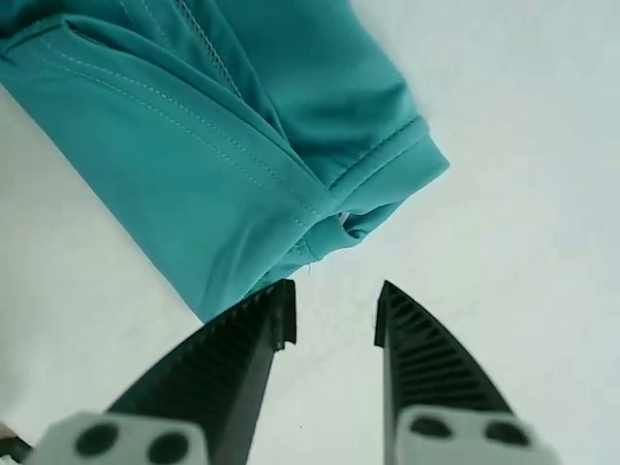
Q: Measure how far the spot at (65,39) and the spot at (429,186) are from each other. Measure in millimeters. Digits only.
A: 165
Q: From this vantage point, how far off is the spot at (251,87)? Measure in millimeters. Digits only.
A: 179
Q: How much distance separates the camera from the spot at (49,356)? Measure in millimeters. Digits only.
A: 200
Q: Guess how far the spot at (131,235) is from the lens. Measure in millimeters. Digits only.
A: 193
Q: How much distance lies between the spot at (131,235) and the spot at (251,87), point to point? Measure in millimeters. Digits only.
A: 83
